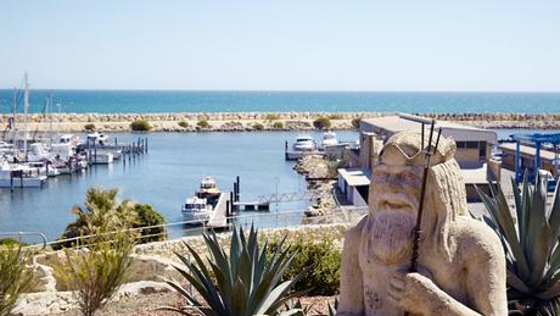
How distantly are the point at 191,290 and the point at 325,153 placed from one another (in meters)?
60.8

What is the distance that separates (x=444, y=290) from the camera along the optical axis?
18.7ft

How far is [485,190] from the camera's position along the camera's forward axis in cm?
3001

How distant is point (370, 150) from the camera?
4082cm

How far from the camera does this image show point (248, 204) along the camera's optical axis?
147 ft

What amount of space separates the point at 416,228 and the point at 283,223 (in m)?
27.5

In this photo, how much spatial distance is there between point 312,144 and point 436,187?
71344mm

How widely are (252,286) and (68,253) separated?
5.03 metres

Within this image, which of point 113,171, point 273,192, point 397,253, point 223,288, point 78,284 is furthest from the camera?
point 113,171

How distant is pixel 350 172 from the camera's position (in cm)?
3978

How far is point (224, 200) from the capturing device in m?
44.6

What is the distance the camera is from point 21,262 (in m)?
9.30

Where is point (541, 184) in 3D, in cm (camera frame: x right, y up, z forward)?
(288, -29, 869)

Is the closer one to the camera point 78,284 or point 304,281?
point 78,284

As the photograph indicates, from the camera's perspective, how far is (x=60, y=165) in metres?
67.0

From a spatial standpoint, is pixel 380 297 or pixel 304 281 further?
pixel 304 281

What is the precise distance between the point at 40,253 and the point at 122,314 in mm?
5940

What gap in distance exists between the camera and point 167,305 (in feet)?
35.7

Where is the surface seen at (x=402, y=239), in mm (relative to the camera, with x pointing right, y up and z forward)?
(872, -581, 5648)

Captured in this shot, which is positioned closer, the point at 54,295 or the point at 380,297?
the point at 380,297

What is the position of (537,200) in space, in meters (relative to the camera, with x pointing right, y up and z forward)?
(2.71, -0.45, 8.30)

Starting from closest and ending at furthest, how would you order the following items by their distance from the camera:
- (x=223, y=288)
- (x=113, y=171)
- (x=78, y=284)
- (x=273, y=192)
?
(x=223, y=288), (x=78, y=284), (x=273, y=192), (x=113, y=171)

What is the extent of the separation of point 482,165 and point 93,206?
20.0 metres
